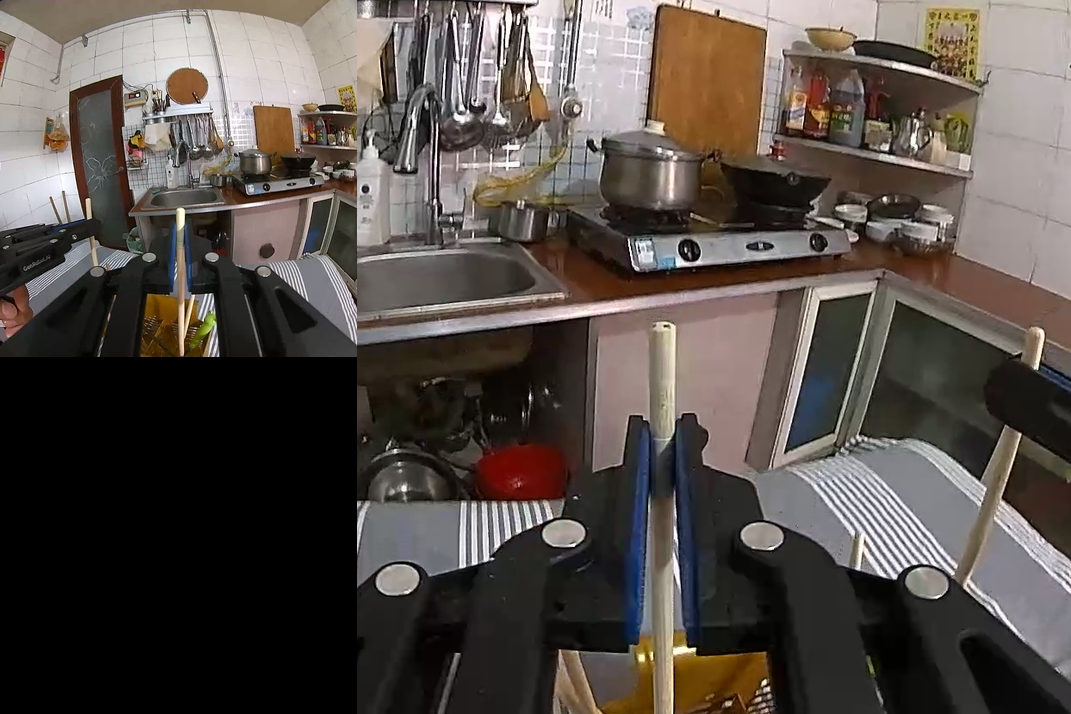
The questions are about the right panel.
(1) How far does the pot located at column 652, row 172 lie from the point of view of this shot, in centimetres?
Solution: 114 centimetres
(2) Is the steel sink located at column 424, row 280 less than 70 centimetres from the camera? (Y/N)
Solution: N
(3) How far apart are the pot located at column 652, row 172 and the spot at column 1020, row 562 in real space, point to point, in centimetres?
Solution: 104 centimetres
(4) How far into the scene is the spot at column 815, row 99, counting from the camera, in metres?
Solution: 1.73 metres
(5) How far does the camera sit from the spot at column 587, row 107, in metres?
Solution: 1.35 metres
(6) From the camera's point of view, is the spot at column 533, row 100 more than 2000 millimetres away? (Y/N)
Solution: N
